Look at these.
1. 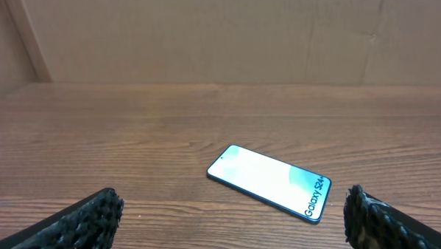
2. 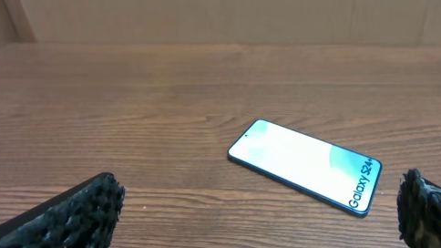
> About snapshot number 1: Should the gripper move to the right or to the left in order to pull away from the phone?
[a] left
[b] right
[a]
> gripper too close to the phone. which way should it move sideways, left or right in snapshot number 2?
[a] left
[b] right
[a]
